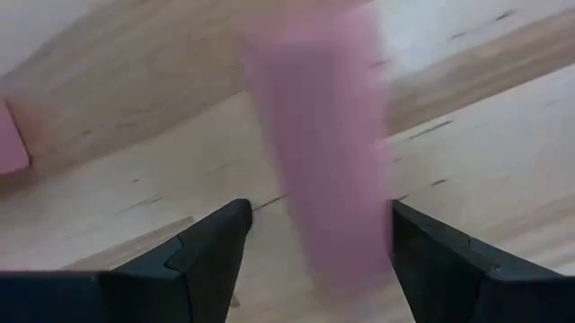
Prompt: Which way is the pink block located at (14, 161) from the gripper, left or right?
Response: Left

